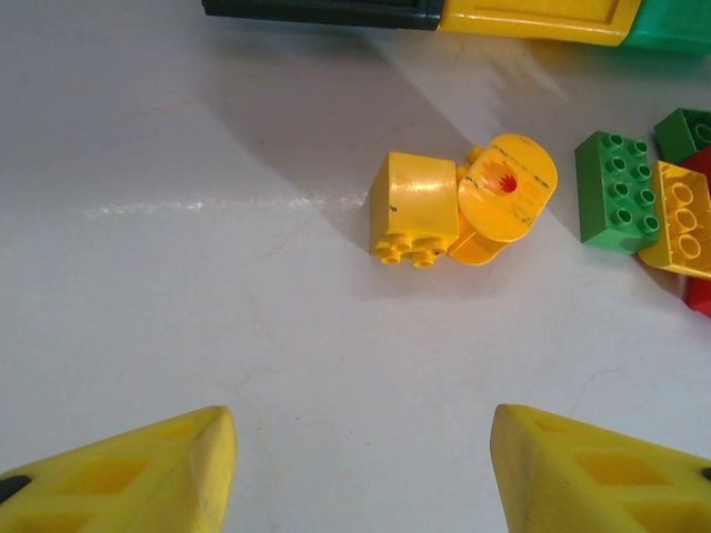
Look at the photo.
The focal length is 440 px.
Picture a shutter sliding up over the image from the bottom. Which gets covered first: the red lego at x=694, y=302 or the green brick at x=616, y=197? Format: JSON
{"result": "the red lego"}
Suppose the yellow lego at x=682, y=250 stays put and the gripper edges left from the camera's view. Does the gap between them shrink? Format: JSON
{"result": "no"}
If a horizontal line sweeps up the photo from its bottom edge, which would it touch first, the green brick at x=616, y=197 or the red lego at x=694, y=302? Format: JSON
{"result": "the red lego"}
